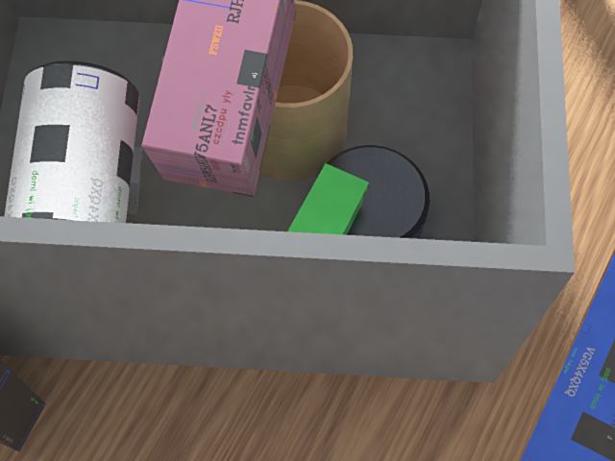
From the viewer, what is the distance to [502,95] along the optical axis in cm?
63.9

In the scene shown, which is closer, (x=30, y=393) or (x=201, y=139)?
(x=201, y=139)

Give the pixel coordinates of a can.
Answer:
(74, 144)

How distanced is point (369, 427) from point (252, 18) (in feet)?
0.949

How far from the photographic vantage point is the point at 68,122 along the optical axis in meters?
0.592

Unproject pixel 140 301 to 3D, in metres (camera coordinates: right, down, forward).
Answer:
(-0.097, 0.041, 0.562)

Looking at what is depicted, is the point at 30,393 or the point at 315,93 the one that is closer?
the point at 30,393

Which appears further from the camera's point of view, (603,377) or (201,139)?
(603,377)

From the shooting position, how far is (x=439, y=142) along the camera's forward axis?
0.757m

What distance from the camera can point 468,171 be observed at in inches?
29.43

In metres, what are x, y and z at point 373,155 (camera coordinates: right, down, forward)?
(0.048, -0.055, 0.713)

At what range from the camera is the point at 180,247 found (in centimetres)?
48.7

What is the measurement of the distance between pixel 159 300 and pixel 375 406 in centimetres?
19.7

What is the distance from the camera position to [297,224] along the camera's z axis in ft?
2.117

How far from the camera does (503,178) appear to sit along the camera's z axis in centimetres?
61.9

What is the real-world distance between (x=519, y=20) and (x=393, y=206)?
0.546ft

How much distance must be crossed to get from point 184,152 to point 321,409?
0.221 metres

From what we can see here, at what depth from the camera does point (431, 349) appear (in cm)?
61.7
